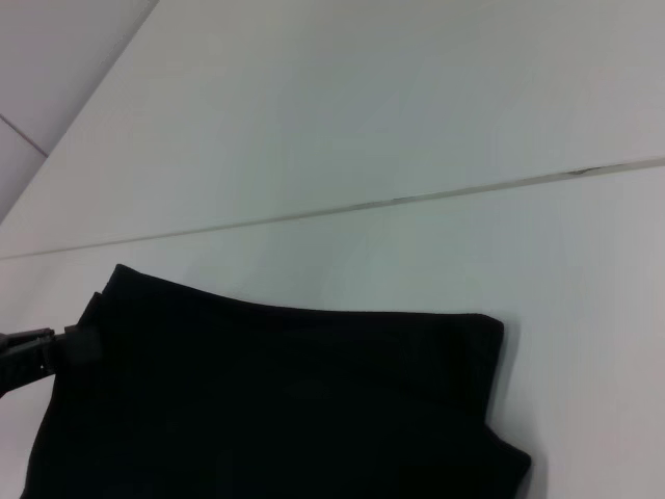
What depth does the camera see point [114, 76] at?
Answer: 36.3 inches
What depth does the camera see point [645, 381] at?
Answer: 10.1 inches
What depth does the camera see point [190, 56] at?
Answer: 31.3 inches
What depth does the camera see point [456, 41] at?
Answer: 19.2 inches
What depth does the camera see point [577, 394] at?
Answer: 10.5 inches
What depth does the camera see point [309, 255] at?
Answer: 16.6 inches
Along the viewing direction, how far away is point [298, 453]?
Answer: 12.9 inches
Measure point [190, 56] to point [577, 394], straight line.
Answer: 26.5 inches
